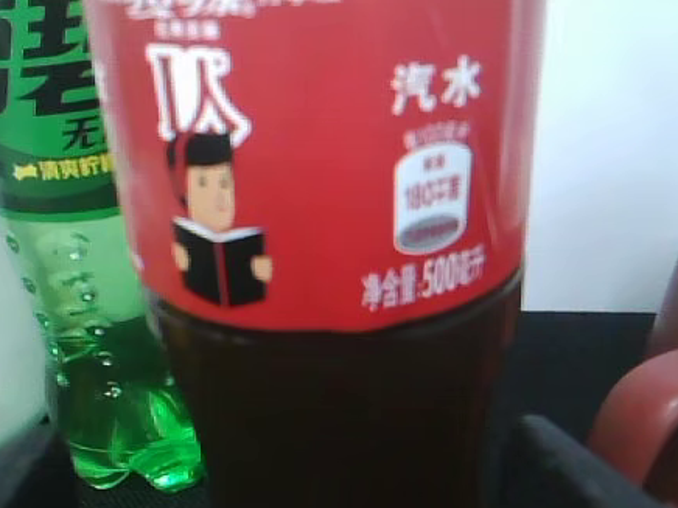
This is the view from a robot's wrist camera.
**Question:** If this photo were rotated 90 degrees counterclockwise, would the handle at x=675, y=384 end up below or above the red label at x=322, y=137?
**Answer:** above

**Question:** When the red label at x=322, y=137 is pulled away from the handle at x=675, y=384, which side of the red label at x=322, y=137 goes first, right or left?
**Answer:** left

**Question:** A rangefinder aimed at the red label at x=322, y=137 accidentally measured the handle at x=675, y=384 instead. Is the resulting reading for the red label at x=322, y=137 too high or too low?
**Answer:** too high

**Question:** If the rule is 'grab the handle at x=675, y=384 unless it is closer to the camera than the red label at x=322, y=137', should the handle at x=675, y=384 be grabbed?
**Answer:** yes

